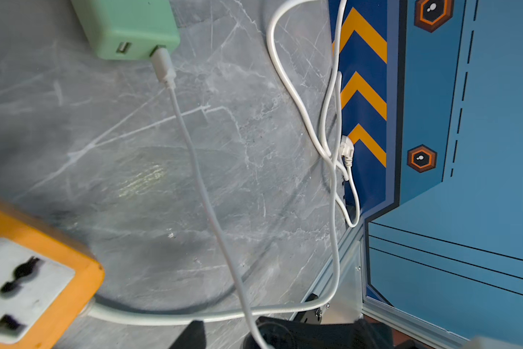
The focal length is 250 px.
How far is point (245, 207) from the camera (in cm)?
25.1
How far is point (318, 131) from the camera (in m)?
0.339
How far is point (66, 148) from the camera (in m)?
0.134
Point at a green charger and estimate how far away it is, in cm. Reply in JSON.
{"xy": [121, 8], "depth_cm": 12.2}
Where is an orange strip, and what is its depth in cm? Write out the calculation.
Position in the image: (357, 135)
Opposite edges: (353, 129), (386, 165)
Apparent size = sqrt((386 - 353)^2 + (165 - 129)^2) = 49 px
Actual size ≈ 8.7 cm
Depth = focal length * actual size / apparent size = 250 * 8.7 / 49 = 44.4 cm
